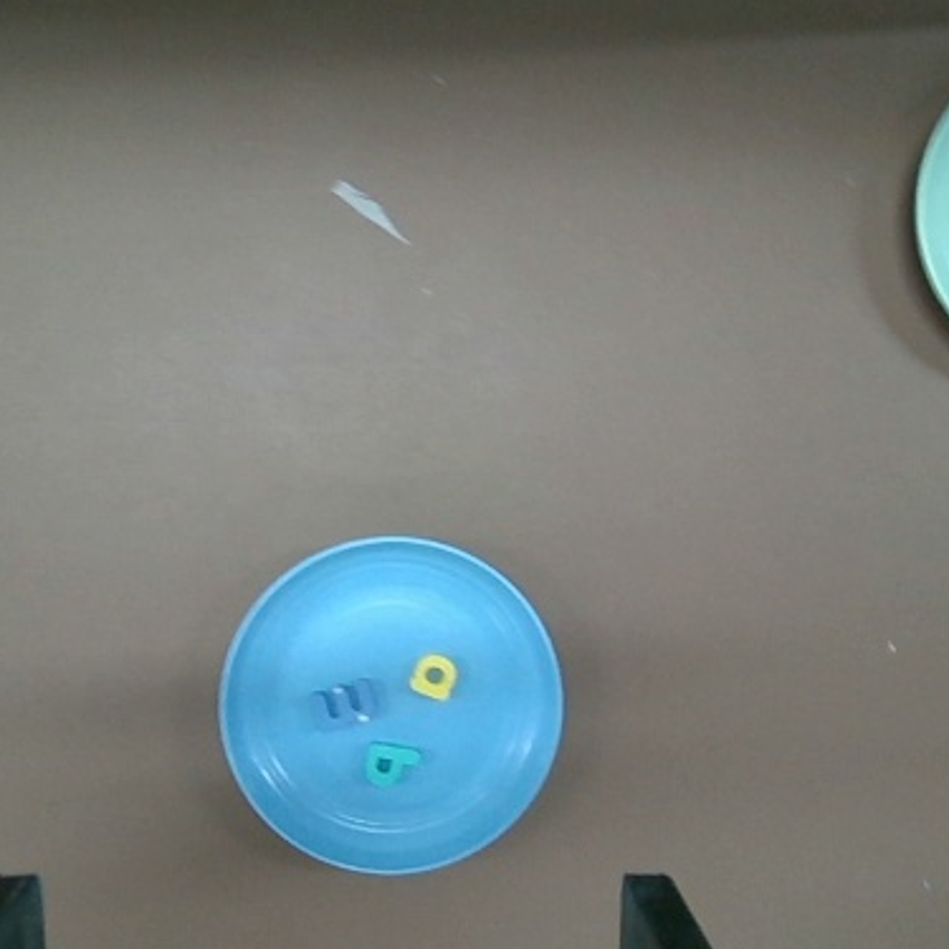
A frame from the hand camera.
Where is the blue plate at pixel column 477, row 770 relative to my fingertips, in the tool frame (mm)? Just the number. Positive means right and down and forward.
[57, 121, 416]
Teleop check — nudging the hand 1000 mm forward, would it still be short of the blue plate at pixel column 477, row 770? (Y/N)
N
